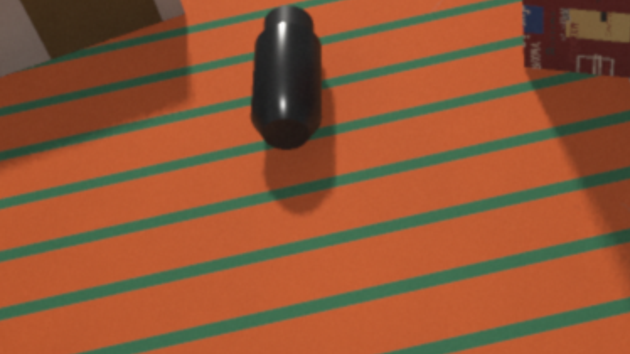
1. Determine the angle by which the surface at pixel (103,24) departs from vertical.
0°
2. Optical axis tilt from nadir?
40°
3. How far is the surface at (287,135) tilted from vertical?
0°
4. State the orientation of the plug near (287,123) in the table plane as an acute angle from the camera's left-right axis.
90°
